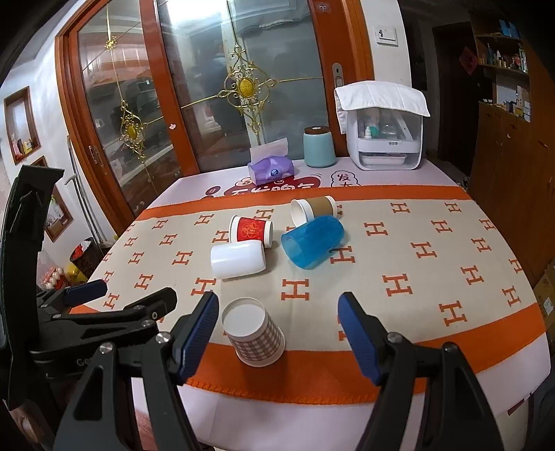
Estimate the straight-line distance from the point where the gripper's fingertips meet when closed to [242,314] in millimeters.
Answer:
119

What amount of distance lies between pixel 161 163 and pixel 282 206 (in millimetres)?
1550

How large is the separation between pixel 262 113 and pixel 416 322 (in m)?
0.832

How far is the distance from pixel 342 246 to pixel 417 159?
49.3 cm

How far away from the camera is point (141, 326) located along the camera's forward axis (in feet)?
0.295

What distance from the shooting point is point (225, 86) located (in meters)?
0.658

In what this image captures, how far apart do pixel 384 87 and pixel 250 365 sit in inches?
29.77

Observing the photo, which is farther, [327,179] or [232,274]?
[327,179]

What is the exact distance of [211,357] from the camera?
0.876 feet

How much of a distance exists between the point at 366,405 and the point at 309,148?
0.708 m

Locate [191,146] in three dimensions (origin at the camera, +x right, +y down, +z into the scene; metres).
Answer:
(-0.390, -0.415, 0.836)

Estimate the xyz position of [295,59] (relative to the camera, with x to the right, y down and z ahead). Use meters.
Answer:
(0.063, -0.661, 0.576)

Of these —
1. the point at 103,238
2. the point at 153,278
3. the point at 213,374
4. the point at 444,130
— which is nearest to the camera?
the point at 213,374

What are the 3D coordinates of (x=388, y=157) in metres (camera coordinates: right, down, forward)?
(0.360, -0.266, 0.593)

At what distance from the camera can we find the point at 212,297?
115 millimetres

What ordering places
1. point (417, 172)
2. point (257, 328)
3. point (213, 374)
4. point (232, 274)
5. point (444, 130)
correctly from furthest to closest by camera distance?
1. point (444, 130)
2. point (417, 172)
3. point (232, 274)
4. point (213, 374)
5. point (257, 328)

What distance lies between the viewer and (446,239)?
0.351 meters

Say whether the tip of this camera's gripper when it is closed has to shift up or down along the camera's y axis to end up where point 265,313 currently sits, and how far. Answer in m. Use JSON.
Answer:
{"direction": "down", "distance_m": 0.046}

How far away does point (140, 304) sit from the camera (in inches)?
4.46

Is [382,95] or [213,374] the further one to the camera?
[382,95]

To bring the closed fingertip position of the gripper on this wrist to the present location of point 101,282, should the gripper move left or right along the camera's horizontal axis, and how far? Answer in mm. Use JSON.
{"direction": "left", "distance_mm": 190}

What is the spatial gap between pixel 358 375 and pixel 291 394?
8.8cm

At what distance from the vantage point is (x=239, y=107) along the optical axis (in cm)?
71.6

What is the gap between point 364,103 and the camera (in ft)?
1.566

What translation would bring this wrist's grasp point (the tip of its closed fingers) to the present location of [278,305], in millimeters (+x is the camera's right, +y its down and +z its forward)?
(0, 69, 195)

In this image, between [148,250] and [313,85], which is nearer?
[148,250]

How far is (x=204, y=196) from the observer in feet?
2.258
